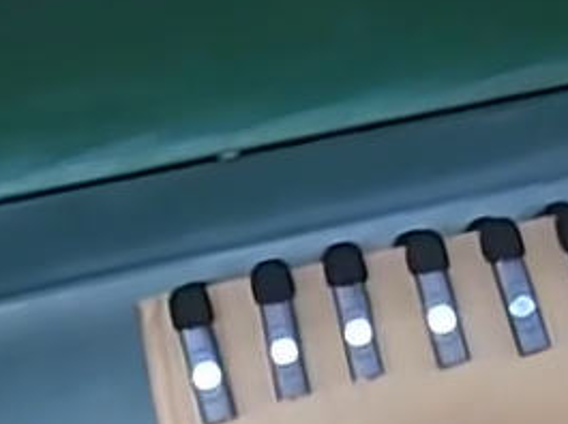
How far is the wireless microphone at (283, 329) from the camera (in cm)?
59.0
